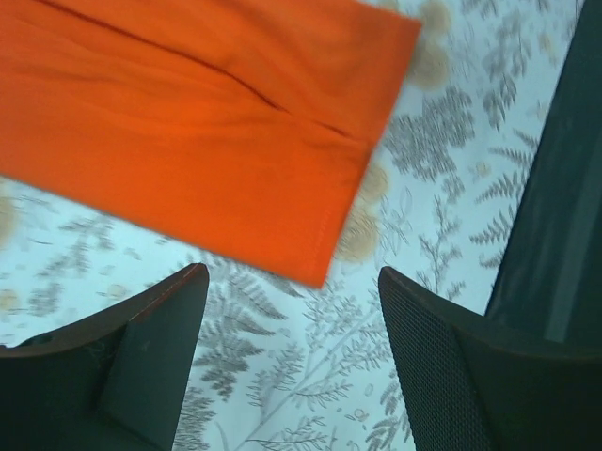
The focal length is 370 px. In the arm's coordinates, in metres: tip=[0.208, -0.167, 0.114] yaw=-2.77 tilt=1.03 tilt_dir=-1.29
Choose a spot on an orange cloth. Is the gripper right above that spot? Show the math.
Orange cloth: pixel (218, 124)
Spot straight below the gripper: (270, 276)
Offset right in the picture ≈ -0.037 m
Offset up in the picture ≈ 0.103 m
Picture right, in the arm's axes = (cos(yaw), sin(yaw)) = (cos(-2.77), sin(-2.77)) = (-0.932, -0.363)
Picture up, in the arm's axes = (-sin(yaw), cos(yaw)) = (0.363, -0.932)
Move = offset right · picture right + offset up · picture up = -0.037 · (-0.932, -0.363) + 0.103 · (0.363, -0.932) = (0.072, -0.083) m
Goal = tip + move = (0.208, -0.167) + (0.072, -0.083) = (0.280, -0.250) m
Length of the move = √(0.072² + (-0.083)²) = 0.110 m
Lined up (within 0.02 m)? 0.110 ≥ 0.02, so no
